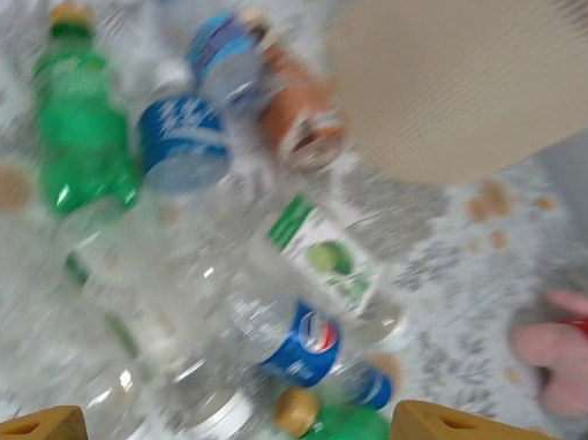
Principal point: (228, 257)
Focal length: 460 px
### Please report the offset of the pink plush toy from the fingertips as a signed x, y, z triple in mm along the camera axes x right, y down, z forward.
[307, 48, 315]

### What is the position of the bottle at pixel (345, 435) relative to the gripper's fingertip point, as x, y, z in mm with camera axes x right, y down, z forward?
[74, 81, 200]

### Vector, fingertips to the blue label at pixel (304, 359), camera axes x right, y down, z forward, mm.
[47, 31, 198]

